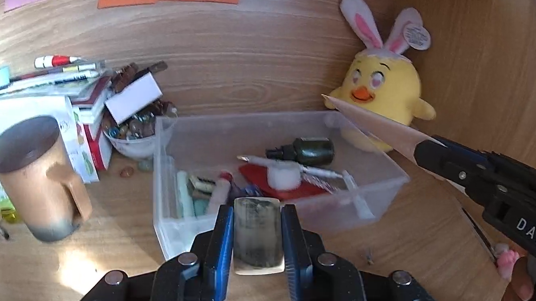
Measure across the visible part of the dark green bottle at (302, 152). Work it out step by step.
Actual size ≈ 9.7 cm
Endpoints: (265, 152), (334, 152)
Size in the image = 334 − 265 = 69 px
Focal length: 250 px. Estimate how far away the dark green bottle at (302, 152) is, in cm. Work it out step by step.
Depth = focal length × actual size ÷ size in the image = 250 × 9.7 ÷ 69 = 35.1 cm
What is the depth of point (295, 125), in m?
0.340
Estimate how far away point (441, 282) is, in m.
0.196
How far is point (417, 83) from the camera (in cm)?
32.7
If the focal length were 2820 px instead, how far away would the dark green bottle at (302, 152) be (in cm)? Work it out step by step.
Depth = focal length × actual size ÷ size in the image = 2820 × 9.7 ÷ 69 = 396.4 cm
